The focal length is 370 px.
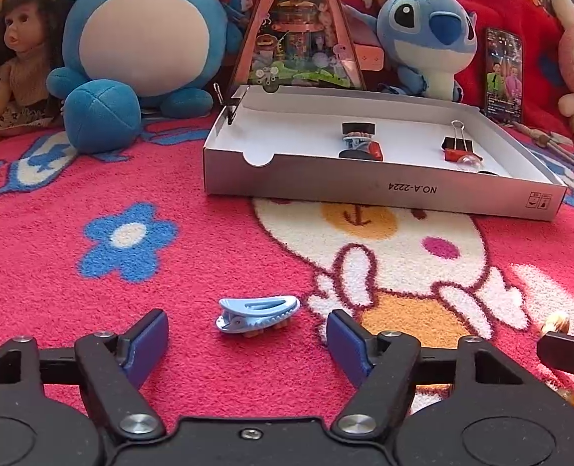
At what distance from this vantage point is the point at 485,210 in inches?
10.39

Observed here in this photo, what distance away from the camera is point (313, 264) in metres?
0.210

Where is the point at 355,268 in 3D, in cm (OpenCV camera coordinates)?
(3.9, 2.0, 20.8)

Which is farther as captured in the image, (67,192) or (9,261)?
(67,192)

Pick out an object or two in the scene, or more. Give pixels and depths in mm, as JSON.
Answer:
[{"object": "doll", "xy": [19, 62], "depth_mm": 351}, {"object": "triangular toy house", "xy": [298, 22], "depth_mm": 405}, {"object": "shallow white cardboard box", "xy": [383, 189], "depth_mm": 255}, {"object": "light blue hair clip", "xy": [257, 314], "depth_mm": 158}]

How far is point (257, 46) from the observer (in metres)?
0.424

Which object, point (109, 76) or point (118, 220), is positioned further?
point (109, 76)

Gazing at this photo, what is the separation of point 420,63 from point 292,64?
0.168 meters

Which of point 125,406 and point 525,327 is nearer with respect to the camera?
point 125,406

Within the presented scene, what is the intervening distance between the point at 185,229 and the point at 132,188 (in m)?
0.070

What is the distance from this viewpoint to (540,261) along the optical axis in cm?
22.5

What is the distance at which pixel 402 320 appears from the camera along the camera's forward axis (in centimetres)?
17.8

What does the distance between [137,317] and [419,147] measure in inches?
12.87

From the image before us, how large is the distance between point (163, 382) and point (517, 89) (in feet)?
2.132

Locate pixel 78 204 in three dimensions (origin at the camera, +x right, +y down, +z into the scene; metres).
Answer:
(-0.153, -0.021, 0.243)

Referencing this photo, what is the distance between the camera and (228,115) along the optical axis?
1.142 ft

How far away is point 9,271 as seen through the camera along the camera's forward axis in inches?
7.04

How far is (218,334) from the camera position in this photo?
164 mm
